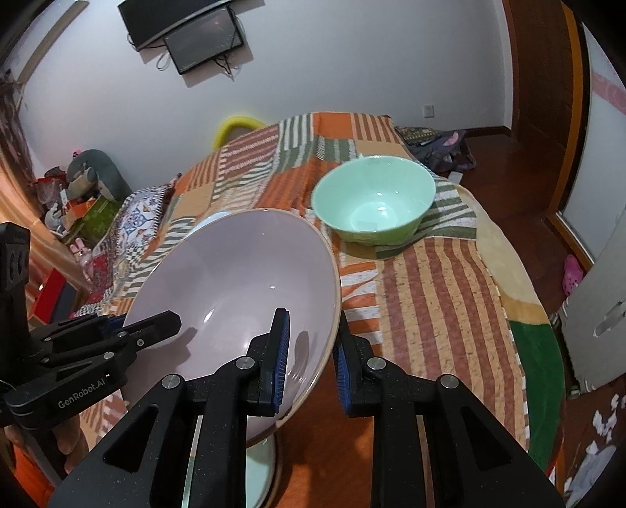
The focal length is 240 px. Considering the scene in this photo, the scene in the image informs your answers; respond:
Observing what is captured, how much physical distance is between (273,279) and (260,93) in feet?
4.59

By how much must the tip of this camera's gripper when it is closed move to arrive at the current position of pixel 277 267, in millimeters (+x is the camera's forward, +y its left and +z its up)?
(28, 20, 32)

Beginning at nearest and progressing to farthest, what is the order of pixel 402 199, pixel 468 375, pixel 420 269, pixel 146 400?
pixel 146 400
pixel 468 375
pixel 420 269
pixel 402 199

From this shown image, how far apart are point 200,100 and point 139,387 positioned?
1504 mm

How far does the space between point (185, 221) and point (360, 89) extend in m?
1.28

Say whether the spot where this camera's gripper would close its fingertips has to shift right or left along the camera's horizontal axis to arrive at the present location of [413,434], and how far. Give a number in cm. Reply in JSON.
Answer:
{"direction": "right", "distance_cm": 2.6}

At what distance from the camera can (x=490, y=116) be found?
1.27m

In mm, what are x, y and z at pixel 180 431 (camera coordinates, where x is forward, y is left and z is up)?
(52, 38, -52)

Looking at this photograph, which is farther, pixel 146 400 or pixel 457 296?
pixel 457 296

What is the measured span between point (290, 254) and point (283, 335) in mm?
61

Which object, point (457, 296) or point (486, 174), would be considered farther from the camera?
point (486, 174)

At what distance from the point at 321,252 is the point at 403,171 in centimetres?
22.1

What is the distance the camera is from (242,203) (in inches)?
17.79

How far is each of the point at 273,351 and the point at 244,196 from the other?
0.44 m

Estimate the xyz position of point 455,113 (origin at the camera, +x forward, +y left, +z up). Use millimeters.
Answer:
(1291, -1100, 1077)

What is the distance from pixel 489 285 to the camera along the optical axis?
190 mm

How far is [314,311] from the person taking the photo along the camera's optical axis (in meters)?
0.13

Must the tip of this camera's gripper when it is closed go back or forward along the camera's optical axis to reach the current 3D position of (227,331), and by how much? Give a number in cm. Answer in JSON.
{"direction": "forward", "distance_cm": 3.5}

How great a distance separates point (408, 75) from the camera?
43.10 inches

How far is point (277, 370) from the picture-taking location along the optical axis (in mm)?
77

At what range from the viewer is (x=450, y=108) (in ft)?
4.12

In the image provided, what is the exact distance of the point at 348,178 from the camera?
1.007 feet

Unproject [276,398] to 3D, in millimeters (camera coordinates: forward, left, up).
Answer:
(67, 10, -44)

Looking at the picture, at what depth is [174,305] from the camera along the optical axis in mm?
167

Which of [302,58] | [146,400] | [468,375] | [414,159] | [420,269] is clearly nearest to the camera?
[146,400]

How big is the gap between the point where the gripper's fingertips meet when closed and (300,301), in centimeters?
1.9

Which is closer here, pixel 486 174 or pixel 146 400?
pixel 146 400
